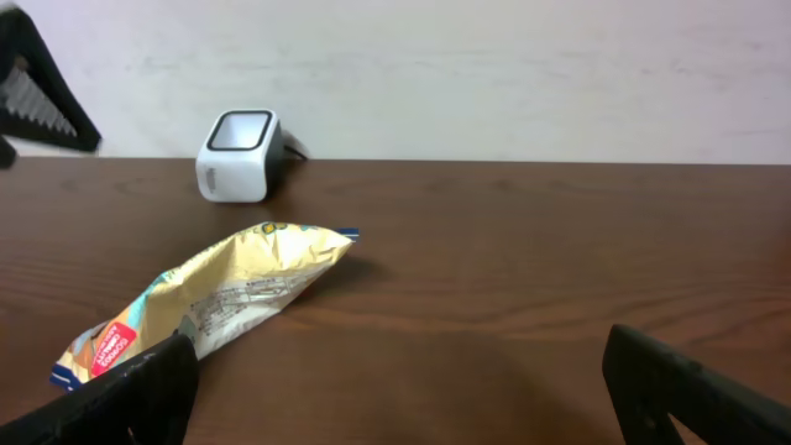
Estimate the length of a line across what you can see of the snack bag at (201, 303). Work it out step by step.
Physical size ~ 20.9 cm
Endpoints: (65, 386), (326, 229)
Apparent size = sqrt((326 - 65)**2 + (386 - 229)**2) = 305 px
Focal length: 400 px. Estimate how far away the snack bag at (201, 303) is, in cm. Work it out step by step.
Distance = focal length * physical size / apparent size = 400 * 20.9 / 305 = 27.4 cm
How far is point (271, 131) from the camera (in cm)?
51.3
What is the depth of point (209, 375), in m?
0.29
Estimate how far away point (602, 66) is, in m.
0.53
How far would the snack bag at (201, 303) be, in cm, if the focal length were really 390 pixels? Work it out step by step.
Distance = focal length * physical size / apparent size = 390 * 20.9 / 305 = 26.7 cm
